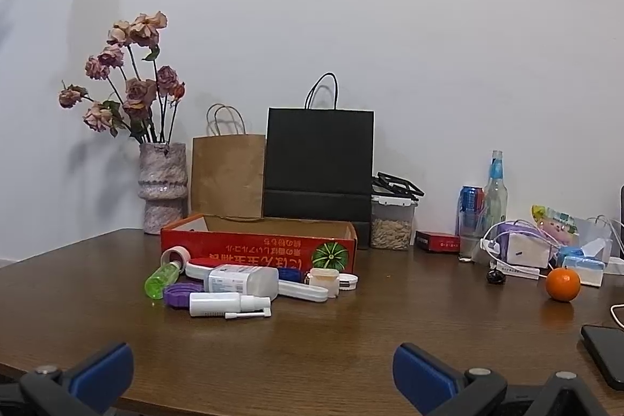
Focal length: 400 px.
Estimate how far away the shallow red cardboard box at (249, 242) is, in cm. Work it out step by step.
Actual size ≈ 32.6 cm
Edge pixels: (160, 238), (355, 248)
Apparent size = √((355 − 160)² + (248 − 238)²) = 195 px
Depth = focal length × actual size / apparent size = 400 × 32.6 / 195 = 66.9 cm
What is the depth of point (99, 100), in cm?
109.7
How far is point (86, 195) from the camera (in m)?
1.174
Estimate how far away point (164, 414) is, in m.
0.295
